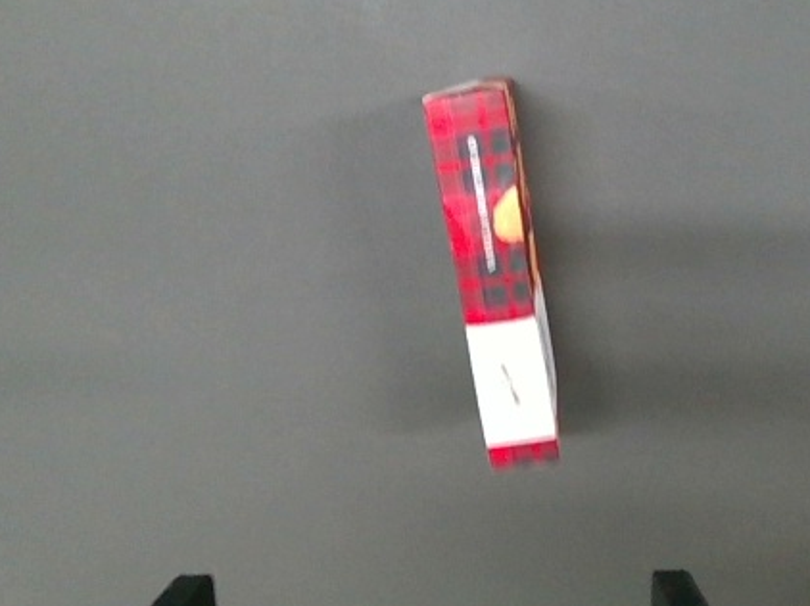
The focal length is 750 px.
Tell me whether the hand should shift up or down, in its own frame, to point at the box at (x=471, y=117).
up
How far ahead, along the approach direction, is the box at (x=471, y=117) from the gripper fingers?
23.6cm
